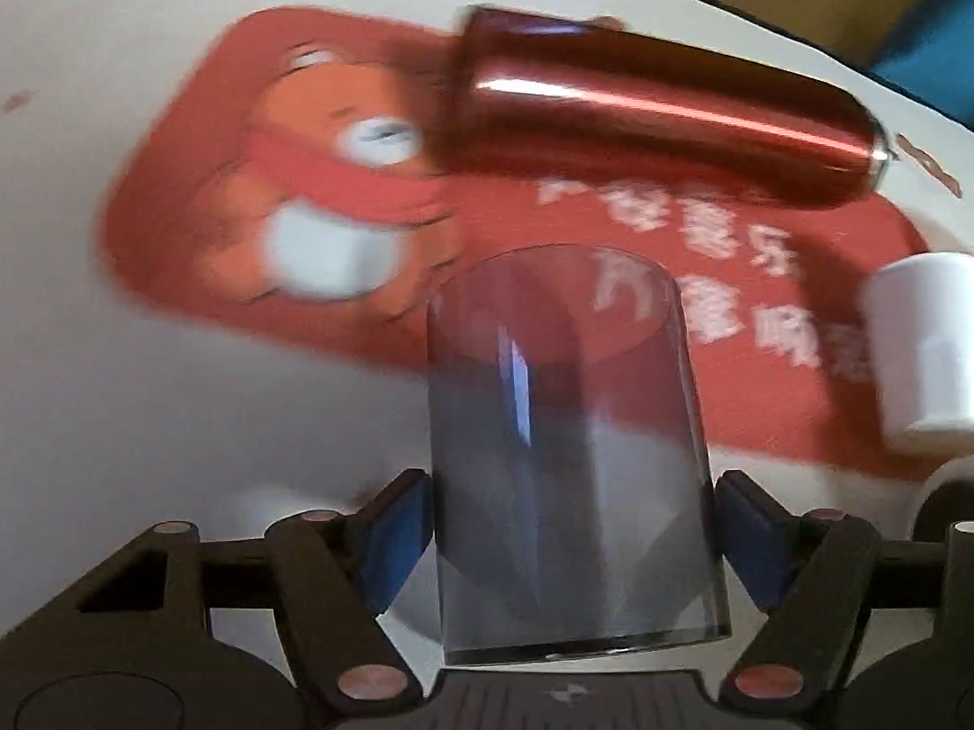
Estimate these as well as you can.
Query: Any idea how wide the brown translucent cup near <570, 455> is? No need to be exact.
Result: Roughly 5 cm.
Query: I want to know how far the small white cup near <934, 337> is from the camera. No need to be exact.
Result: Roughly 23 cm.
Query: Find the real distance, not the image one, between the small white cup near <934, 337> and the brown translucent cup near <570, 455>. No need to be exact.
Result: Roughly 18 cm.
